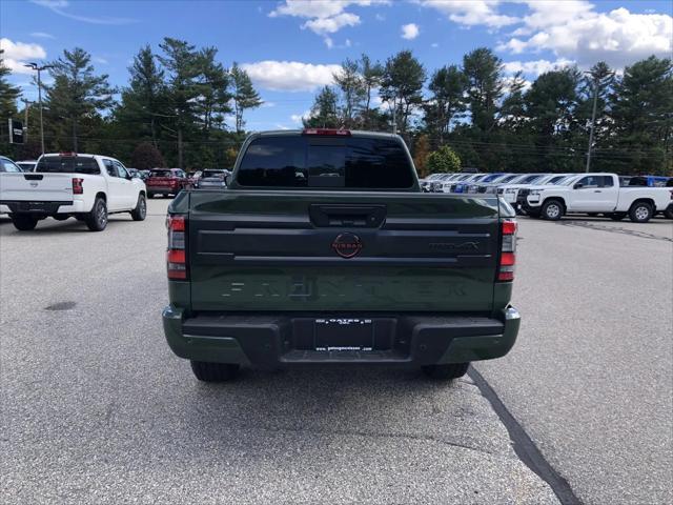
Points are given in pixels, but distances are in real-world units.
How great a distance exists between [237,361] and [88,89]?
8144cm

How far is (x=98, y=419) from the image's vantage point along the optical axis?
10.8 ft

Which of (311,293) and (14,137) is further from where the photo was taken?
(14,137)

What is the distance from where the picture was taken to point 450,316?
9.85 ft

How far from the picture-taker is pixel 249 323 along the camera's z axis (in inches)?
111

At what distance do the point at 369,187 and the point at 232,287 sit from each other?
2142mm

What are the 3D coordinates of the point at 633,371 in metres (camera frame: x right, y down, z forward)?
(2.66, 1.07, 4.32)

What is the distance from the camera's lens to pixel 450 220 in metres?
2.91

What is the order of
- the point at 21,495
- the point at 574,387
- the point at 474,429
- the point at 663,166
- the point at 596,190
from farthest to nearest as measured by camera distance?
the point at 663,166 → the point at 596,190 → the point at 574,387 → the point at 474,429 → the point at 21,495

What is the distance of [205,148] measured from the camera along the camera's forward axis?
70.4m

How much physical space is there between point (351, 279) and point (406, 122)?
3052 inches

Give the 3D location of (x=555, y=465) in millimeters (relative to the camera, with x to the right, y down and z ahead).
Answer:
(1302, 1264, 2867)

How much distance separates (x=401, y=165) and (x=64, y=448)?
355 cm

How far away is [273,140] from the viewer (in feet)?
14.9

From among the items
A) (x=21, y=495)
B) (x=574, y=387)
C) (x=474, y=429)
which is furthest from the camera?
(x=574, y=387)

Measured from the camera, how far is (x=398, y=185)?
4695mm

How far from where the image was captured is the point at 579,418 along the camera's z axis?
3.45 m

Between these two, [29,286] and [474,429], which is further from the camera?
[29,286]

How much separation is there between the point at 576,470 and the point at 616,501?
27 centimetres

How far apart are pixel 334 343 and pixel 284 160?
215cm

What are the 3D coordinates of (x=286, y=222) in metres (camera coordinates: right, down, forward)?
(-0.29, -0.18, 2.83)

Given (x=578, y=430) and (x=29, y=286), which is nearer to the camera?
(x=578, y=430)

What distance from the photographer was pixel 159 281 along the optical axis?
7.47 metres
